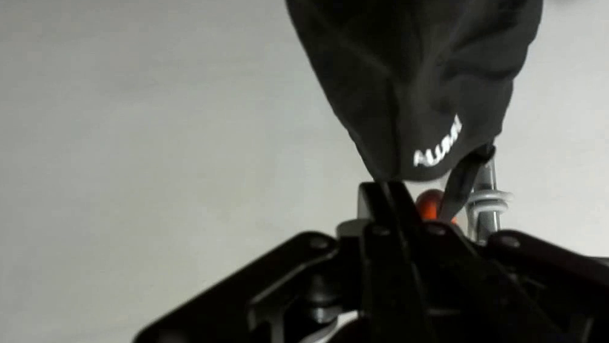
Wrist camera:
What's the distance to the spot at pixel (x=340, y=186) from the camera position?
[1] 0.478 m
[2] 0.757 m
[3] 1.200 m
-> [2]
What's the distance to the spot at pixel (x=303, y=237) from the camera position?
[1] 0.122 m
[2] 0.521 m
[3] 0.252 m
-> [1]
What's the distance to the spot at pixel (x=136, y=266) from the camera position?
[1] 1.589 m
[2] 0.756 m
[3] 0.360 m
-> [2]
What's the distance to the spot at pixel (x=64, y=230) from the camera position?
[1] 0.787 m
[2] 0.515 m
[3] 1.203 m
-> [1]
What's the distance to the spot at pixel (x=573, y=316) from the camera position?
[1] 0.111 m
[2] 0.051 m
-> [1]
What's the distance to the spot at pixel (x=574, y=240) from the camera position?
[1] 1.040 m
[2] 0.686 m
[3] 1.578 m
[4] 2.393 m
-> [2]
